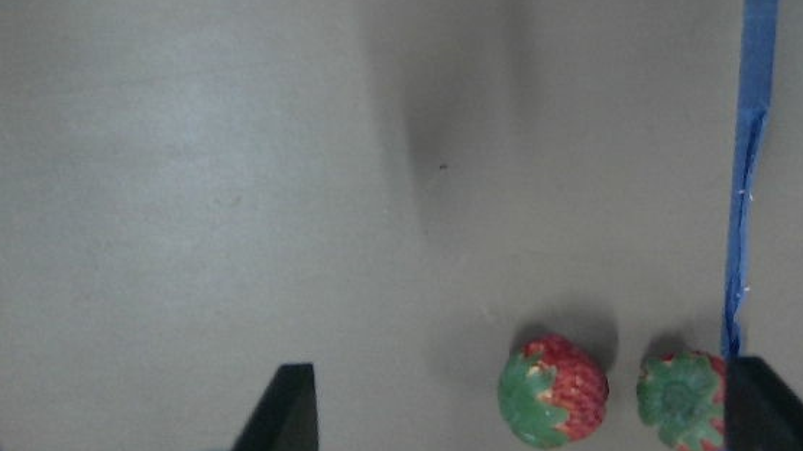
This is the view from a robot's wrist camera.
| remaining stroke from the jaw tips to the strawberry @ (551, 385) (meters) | 0.03 |
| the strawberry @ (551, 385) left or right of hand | right |
